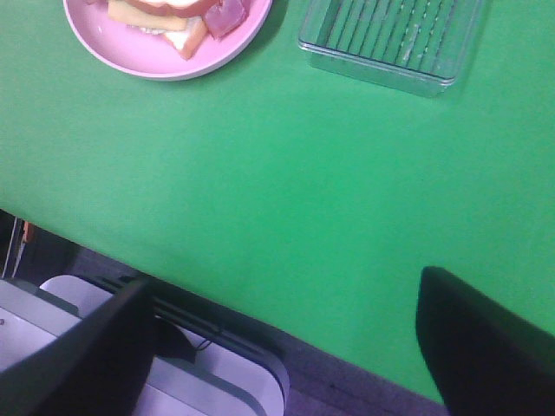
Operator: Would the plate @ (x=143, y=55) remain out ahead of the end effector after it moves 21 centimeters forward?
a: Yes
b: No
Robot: a: Yes
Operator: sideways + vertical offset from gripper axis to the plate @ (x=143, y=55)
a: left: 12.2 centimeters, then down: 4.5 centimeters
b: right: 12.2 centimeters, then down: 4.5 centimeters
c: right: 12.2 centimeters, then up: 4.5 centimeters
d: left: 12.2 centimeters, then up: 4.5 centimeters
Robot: d: left: 12.2 centimeters, then up: 4.5 centimeters
